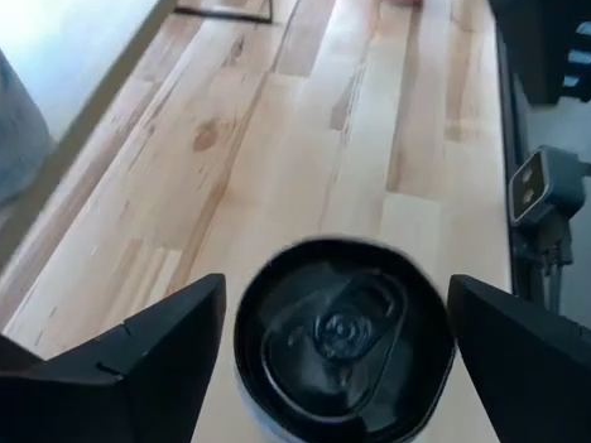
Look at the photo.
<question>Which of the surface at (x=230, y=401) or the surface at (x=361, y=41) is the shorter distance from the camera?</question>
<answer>The surface at (x=230, y=401) is the nearer one.</answer>
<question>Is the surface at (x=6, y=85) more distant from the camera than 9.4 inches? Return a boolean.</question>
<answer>false</answer>
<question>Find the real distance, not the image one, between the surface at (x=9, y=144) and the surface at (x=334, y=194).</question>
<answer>Roughly 8.9 inches.</answer>
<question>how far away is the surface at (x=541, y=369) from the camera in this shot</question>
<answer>It's 2.8 inches away.</answer>
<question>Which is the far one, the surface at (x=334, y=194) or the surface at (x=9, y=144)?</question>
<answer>The surface at (x=334, y=194) is the more distant one.</answer>
